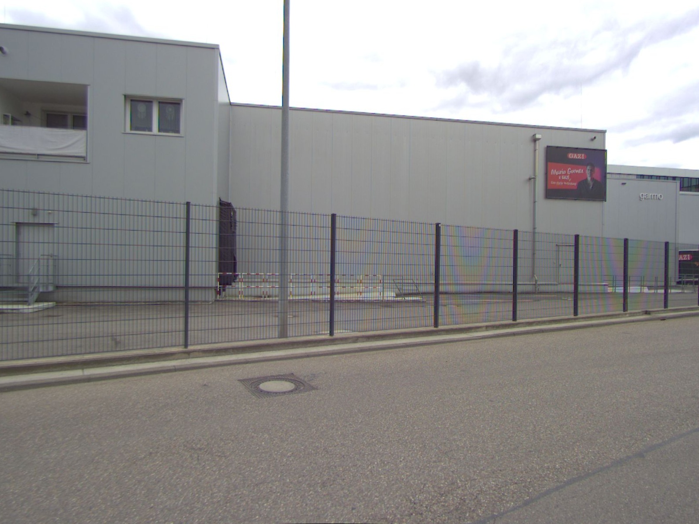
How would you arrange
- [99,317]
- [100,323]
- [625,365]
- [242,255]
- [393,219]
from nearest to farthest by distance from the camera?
[625,365]
[100,323]
[99,317]
[242,255]
[393,219]

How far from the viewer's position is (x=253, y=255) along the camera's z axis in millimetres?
22663

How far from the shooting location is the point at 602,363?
6.65 m

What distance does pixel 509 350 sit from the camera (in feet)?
24.8

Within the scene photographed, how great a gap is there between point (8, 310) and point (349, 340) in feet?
37.5

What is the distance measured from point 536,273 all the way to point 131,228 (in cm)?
2188

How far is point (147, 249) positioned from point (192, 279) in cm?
196

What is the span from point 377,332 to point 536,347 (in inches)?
111

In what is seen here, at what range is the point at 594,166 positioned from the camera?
2678 cm

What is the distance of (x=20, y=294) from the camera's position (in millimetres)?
15239

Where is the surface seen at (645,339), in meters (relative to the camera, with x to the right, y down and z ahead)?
(5.91, 1.49, 8.81)

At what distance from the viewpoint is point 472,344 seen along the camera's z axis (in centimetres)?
793

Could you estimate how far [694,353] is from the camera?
7584 mm

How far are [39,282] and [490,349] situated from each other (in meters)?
14.9

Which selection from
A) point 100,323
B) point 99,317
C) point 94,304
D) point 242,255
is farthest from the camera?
point 242,255

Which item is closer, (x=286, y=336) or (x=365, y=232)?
(x=286, y=336)

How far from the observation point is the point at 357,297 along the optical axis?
60.2 feet

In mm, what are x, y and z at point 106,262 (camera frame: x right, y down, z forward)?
(-9067, 17, 15732)

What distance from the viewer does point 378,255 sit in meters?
24.0

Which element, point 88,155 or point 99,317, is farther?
point 88,155

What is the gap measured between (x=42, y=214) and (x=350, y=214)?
1403 centimetres

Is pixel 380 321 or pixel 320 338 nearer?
pixel 320 338

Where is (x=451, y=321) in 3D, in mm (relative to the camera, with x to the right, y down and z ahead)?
(2190, 1233, 9311)
